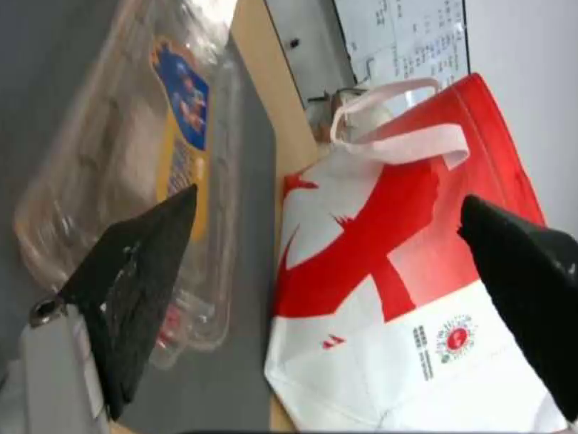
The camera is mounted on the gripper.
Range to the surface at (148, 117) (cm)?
26.4 cm
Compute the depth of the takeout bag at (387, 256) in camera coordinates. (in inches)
13.3 in
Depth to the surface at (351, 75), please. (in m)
3.667 m
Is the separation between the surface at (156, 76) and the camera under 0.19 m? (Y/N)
N
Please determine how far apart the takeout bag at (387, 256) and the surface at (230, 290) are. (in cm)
15.2 cm
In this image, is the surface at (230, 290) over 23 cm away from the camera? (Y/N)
Y
